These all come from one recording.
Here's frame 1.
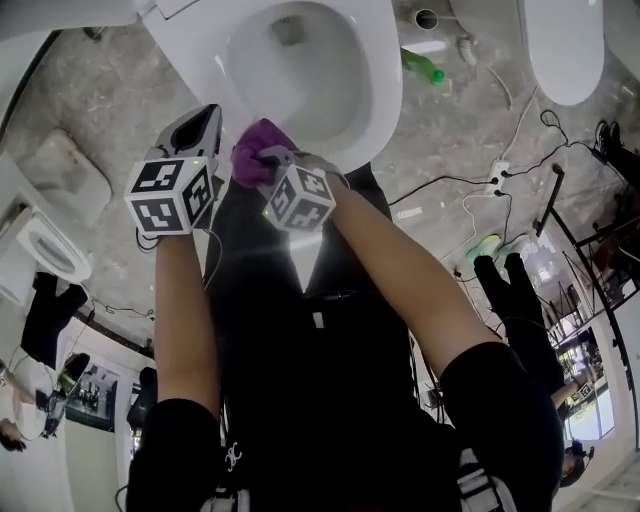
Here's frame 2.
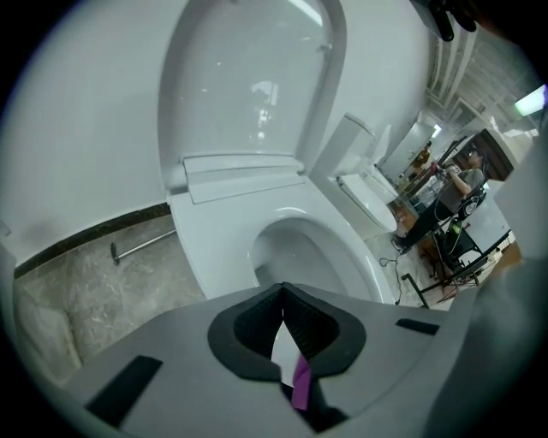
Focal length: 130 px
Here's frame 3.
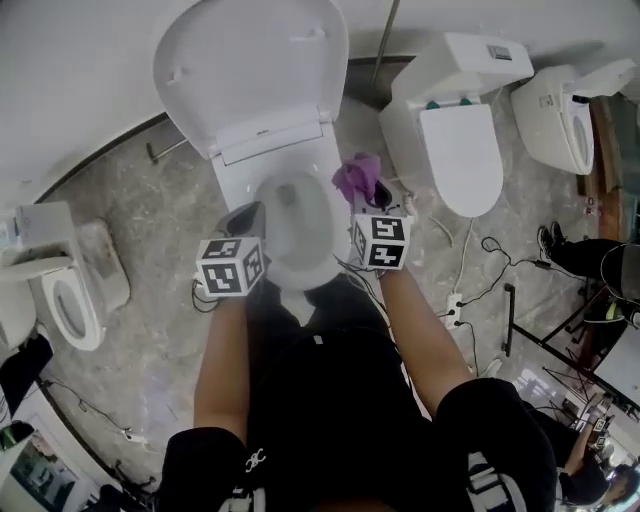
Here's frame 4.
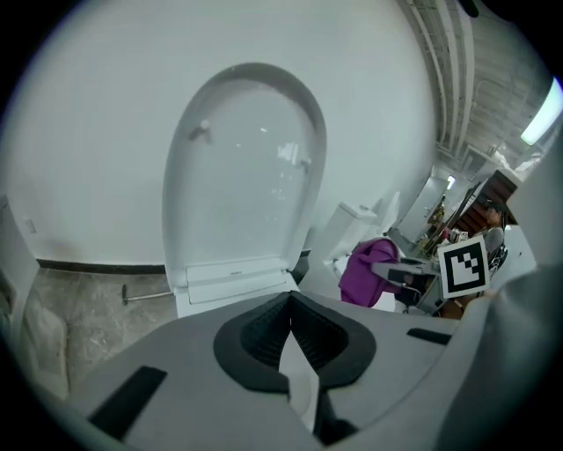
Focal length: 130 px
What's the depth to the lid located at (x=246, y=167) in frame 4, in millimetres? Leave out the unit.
294
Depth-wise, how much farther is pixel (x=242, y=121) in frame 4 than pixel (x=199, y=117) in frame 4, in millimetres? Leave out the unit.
55
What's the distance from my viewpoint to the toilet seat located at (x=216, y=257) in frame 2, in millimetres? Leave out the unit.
177
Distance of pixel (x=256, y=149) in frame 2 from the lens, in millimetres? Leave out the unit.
299
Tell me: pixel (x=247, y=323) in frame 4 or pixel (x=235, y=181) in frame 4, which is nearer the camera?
pixel (x=247, y=323) in frame 4
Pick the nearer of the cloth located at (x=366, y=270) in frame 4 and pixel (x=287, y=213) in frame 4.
cloth located at (x=366, y=270) in frame 4
